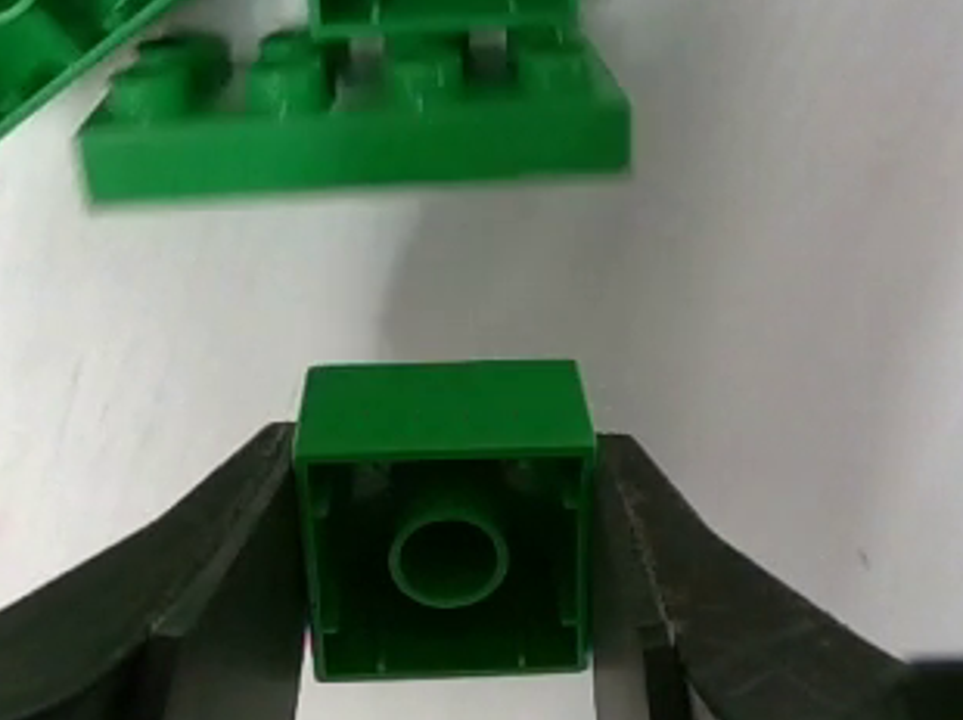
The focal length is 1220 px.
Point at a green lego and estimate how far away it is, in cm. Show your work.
Location: (445, 473)
Edges: (442, 363), (452, 673)
Apparent size = √((452 - 442)² + (673 - 363)²) = 310 px
Real size ≈ 3.6 cm
Distance = focal length × real size / apparent size = 1220 × 3.6 / 310 = 14.2 cm
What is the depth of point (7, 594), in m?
0.20
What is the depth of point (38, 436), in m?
0.19
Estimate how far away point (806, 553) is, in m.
0.21
